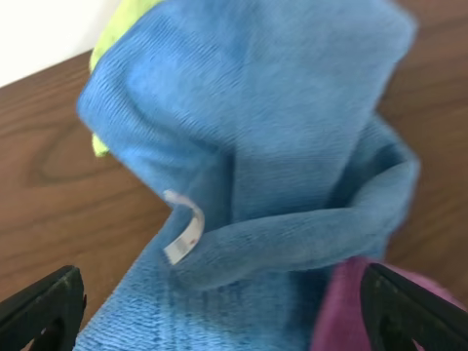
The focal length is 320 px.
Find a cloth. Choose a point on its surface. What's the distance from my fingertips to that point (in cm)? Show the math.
Where the fingertips would meet: at (216, 290), depth ~ 9.5 cm
Cloth: at (225, 62), depth ~ 16.1 cm
Forward = object depth - fingertip depth = 16.1 - 9.5 = 6.6 cm
Right of the fingertips ~ 0.4 cm
Down from the fingertips ~ -9.2 cm
Straight-line distance = sqrt(forward**2 + right**2 + down**2) = sqrt(6.6**2 + 0.4**2 + (-9.2)**2) = 11.3 cm
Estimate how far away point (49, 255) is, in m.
0.192
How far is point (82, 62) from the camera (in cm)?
24.9
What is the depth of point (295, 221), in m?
0.122
